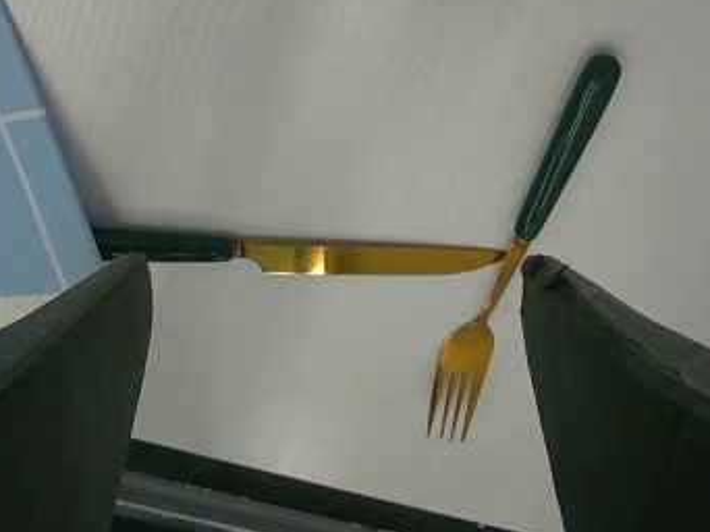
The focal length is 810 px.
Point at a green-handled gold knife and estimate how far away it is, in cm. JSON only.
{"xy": [162, 246], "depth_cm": 32.9}
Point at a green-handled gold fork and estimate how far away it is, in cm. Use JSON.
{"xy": [466, 350], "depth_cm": 37.0}
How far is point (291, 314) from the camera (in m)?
0.357
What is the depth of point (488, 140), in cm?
31.9
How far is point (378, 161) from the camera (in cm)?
32.1
